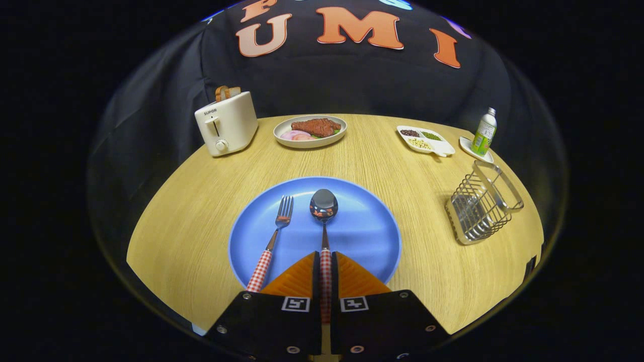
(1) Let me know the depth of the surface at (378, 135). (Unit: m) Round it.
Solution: approx. 0.42 metres
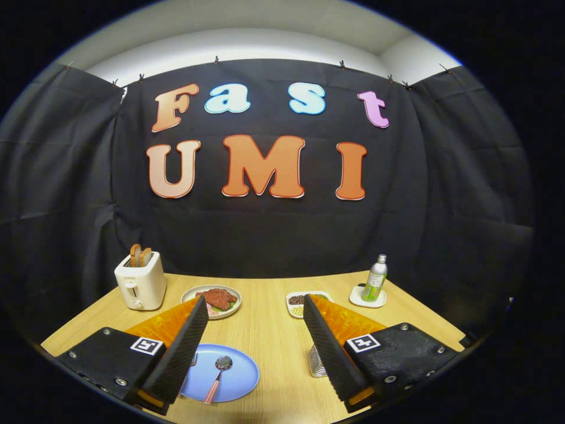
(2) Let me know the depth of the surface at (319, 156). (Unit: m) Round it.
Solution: approx. 0.79 metres
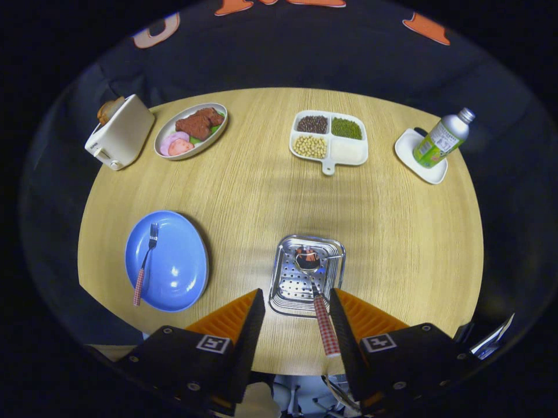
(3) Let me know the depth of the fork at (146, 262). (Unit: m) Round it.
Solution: approx. 0.29 metres
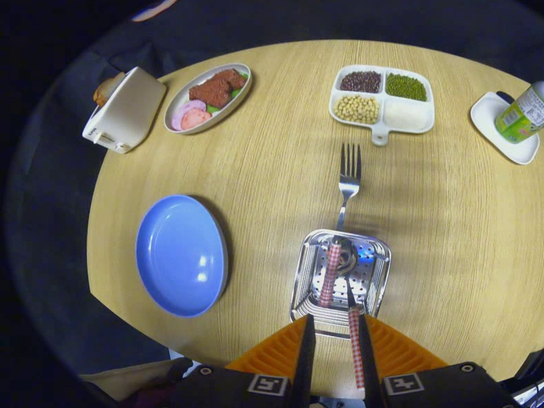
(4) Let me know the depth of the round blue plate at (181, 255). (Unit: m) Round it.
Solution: approx. 0.33 metres
